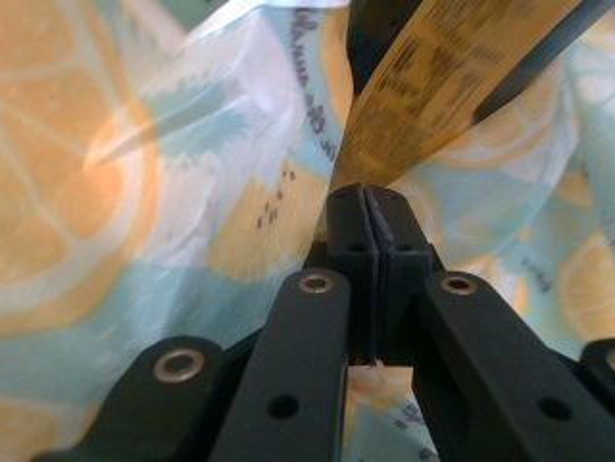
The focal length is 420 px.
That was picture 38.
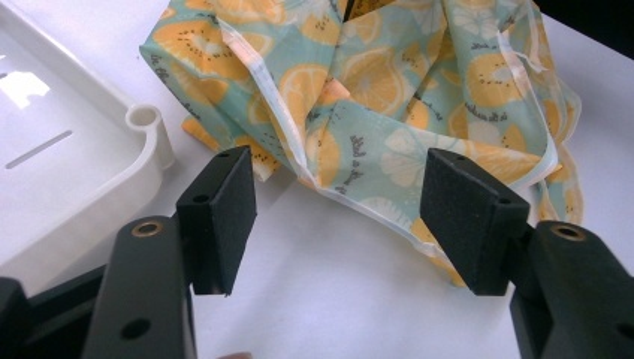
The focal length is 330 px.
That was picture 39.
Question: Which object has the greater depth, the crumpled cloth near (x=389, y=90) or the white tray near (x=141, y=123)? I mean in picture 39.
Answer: the crumpled cloth

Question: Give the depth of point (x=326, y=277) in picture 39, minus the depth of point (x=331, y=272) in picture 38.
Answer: 9.7 centimeters

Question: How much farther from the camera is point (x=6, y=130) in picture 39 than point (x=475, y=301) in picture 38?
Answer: 11.4 centimeters

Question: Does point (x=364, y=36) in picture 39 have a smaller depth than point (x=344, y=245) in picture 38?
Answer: no

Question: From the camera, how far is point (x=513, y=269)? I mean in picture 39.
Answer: 7.7 centimeters

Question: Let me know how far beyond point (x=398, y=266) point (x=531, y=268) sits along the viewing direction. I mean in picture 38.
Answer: 6.6 centimeters

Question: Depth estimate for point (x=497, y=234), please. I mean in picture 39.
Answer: 7.8 centimeters

